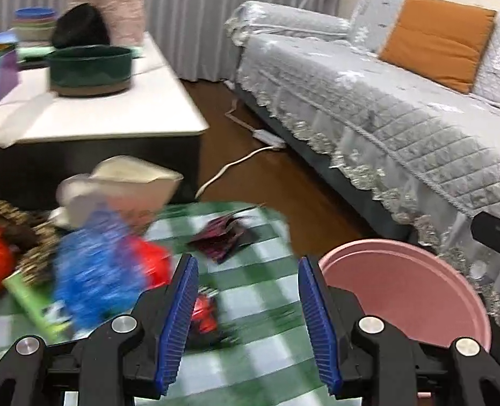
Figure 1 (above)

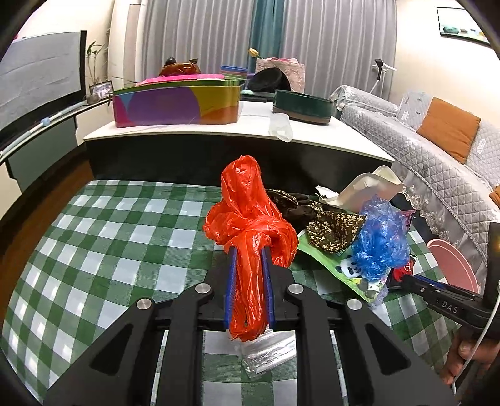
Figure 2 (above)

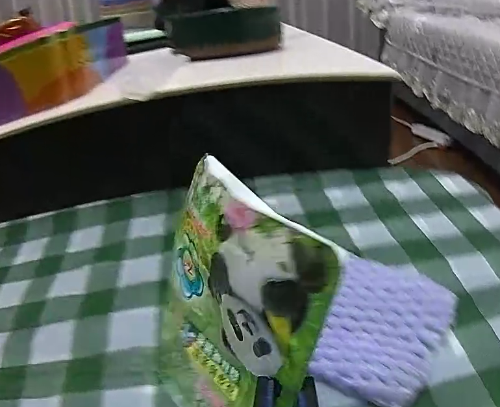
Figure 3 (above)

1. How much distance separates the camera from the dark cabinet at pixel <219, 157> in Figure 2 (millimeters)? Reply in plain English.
I'd estimate 287 mm.
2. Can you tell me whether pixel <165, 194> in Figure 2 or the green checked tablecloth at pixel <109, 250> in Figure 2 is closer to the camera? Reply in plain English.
Pretty sure it's the green checked tablecloth at pixel <109, 250> in Figure 2.
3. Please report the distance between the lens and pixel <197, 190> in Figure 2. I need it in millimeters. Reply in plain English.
Maybe 309 mm.
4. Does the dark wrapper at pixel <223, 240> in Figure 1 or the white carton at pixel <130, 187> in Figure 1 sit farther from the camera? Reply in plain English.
The dark wrapper is the farther one.
